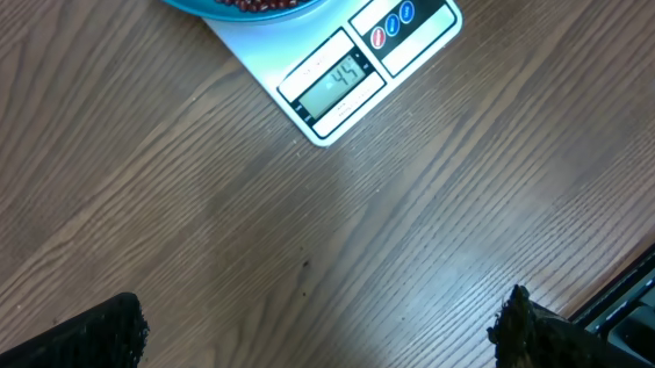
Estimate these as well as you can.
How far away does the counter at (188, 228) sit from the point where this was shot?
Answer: 31.6 cm
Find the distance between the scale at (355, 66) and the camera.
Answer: 28.8 cm
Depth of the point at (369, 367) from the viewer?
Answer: 33.7 cm
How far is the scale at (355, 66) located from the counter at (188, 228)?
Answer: 18.9 cm
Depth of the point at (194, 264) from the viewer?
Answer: 32.0 cm
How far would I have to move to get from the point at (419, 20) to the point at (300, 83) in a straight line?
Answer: 10.3 cm
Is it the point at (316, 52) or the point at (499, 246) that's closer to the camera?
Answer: the point at (316, 52)
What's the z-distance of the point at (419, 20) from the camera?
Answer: 28.5 cm
